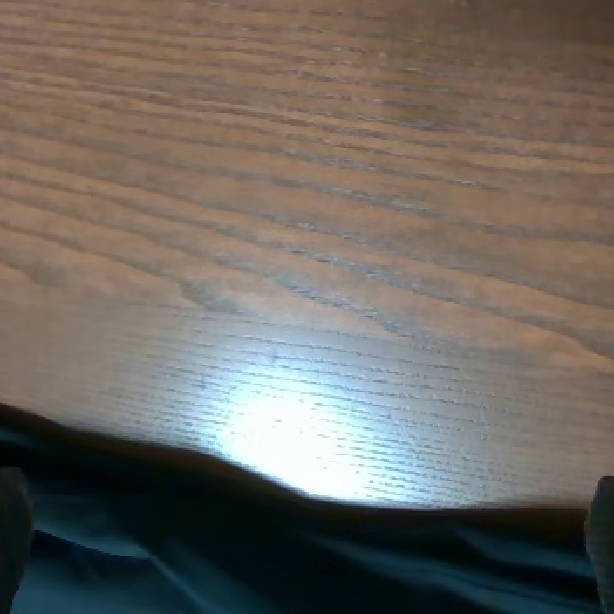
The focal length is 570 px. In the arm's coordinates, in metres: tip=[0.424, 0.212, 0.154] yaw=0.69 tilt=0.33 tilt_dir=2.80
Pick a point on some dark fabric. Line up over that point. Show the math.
Dark fabric: pixel (177, 546)
Going straight down, the gripper lands at: (373, 338)
Gap right in the picture ≈ -0.091 m
Gap up in the picture ≈ -0.102 m
Picture right, in the arm's axes = (cos(yaw), sin(yaw)) = (cos(0.69), sin(0.69)) = (0.771, 0.637)
Picture up, in the arm's axes = (-sin(yaw), cos(yaw)) = (-0.637, 0.771)
Move = gap right × picture right + gap up × picture up = -0.091 × (0.771, 0.637) + (-0.102) × (-0.637, 0.771) = (-0.005, -0.137) m
Goal = tip + move = (0.424, 0.212) + (-0.005, -0.137) = (0.419, 0.075) m
Distance to move = √((-0.005)² + (-0.137)²) = 0.137 m
Lined up before moving (within 0.02 m)? 0.137 ≥ 0.02, so no
